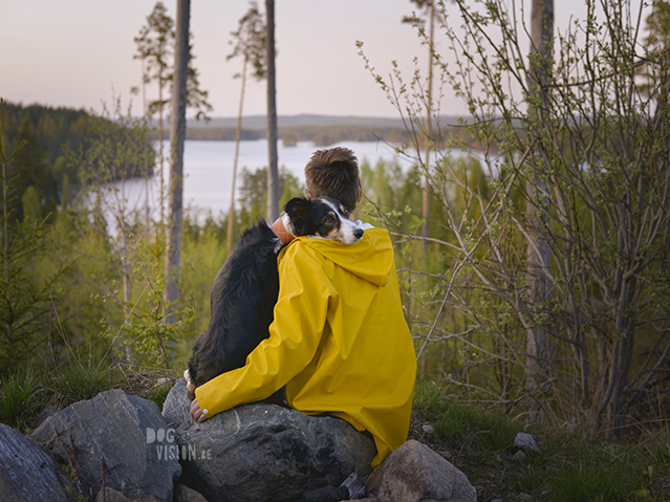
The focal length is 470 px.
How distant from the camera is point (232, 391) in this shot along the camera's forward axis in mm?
2192

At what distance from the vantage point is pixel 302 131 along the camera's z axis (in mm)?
16534

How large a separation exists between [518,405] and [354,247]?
3810 mm

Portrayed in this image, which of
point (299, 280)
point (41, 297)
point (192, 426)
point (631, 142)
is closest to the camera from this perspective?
point (299, 280)

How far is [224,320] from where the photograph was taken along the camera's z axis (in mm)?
2349

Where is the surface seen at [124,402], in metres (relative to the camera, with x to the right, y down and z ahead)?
(-1.12, 0.81, 2.52)

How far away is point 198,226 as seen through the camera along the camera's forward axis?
2965cm

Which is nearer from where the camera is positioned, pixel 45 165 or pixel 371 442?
pixel 371 442

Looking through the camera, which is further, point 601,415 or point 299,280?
point 601,415

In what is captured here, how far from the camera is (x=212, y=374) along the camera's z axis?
2.35 meters

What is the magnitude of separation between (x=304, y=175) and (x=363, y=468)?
160 cm

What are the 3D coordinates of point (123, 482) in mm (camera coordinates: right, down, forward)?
(-1034, 1130, 2302)

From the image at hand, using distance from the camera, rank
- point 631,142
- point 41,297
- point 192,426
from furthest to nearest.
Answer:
point 41,297 > point 631,142 > point 192,426

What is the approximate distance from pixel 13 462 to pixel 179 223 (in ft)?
27.2

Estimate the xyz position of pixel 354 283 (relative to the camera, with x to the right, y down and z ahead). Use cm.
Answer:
(10, 16, 229)

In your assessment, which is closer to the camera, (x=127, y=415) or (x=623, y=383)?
(x=127, y=415)

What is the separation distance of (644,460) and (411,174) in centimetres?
301

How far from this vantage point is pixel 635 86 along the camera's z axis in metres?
3.84

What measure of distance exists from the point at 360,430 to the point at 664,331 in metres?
3.55

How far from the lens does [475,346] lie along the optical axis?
4.49 meters

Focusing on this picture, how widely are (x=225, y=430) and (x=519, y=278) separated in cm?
339

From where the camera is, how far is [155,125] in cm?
1164

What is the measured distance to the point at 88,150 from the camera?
1093 cm
